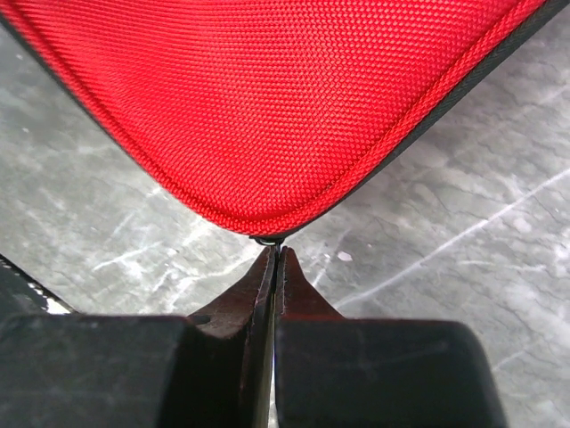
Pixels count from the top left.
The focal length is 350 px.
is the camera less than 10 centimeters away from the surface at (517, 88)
no

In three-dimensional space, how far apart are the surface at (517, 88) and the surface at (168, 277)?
about 22.6 centimeters

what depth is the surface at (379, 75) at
about 9.7 centimeters

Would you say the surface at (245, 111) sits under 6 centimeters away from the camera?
no

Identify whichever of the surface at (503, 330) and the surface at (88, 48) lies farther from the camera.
the surface at (503, 330)

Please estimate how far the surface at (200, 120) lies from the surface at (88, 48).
about 4.6 centimeters

